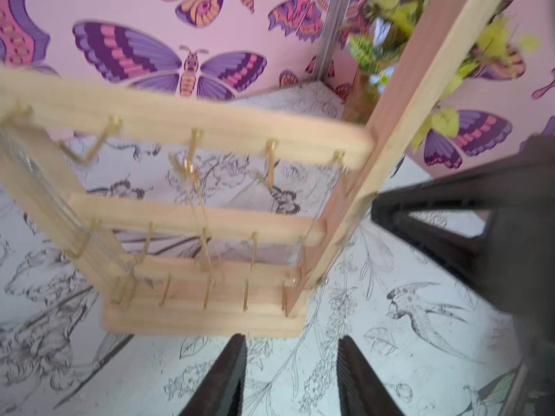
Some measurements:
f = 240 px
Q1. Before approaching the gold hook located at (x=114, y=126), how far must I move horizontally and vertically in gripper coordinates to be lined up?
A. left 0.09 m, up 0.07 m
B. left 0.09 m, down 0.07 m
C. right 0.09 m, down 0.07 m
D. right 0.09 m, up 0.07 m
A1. A

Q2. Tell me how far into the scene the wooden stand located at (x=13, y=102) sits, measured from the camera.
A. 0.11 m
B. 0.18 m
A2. A

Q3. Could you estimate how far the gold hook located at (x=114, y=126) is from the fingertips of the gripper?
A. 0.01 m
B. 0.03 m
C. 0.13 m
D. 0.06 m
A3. C

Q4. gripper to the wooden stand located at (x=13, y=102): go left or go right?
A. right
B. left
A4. B

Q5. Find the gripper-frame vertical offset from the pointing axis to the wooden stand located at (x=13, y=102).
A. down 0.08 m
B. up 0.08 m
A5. B

